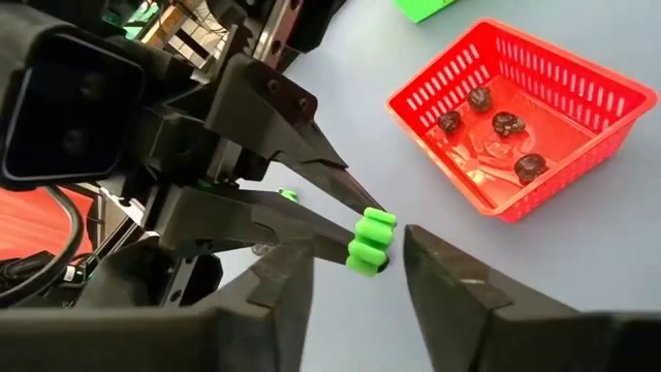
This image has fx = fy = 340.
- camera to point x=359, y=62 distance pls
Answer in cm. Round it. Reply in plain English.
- From the lens, point x=359, y=62 is about 47cm away.
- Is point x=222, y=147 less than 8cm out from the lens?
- no
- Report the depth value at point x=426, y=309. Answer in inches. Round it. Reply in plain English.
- The camera is separated from point x=426, y=309 by 3in.
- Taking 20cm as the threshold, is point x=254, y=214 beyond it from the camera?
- no
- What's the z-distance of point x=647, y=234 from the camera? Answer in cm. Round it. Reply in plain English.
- The camera sees point x=647, y=234 at a depth of 21cm.
